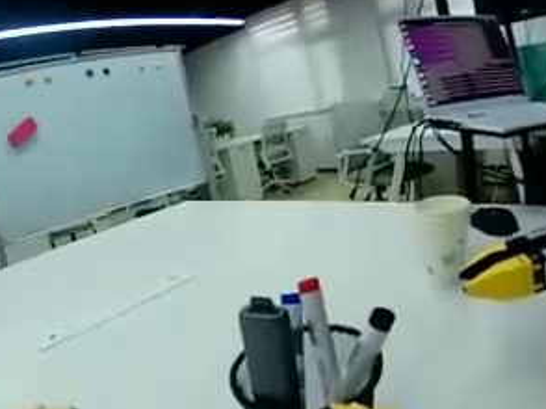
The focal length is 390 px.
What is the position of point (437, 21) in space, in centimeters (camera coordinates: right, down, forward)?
(42.0, -44.1, 82.5)

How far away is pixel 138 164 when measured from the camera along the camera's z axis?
143.8cm

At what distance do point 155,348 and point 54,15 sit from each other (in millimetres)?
4443

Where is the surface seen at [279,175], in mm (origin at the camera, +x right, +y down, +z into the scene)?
(89, -377, 5142)

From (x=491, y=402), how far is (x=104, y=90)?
146.6 cm

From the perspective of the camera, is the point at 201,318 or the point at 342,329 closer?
the point at 342,329

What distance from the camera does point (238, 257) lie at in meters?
0.693

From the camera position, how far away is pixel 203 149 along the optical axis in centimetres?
165.5

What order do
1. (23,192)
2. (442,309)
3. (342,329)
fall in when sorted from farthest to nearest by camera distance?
(23,192) > (442,309) > (342,329)

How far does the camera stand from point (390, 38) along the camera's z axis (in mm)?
4344

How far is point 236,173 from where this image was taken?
448.0 cm

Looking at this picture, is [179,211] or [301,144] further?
[301,144]

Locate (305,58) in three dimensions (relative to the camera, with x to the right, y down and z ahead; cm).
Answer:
(50.6, -201.6, 518.5)

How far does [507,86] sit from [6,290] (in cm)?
129.9

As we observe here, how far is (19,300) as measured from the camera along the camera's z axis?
63.1 cm

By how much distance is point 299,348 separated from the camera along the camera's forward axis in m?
0.238

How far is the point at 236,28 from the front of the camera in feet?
18.936

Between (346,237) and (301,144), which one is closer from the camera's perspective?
(346,237)

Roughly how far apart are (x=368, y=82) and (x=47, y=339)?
4833 mm

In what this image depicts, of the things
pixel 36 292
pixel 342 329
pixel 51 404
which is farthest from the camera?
pixel 36 292

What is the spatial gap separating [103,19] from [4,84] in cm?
360.6

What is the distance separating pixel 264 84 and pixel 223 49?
3.390 feet

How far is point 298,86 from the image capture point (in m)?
5.372
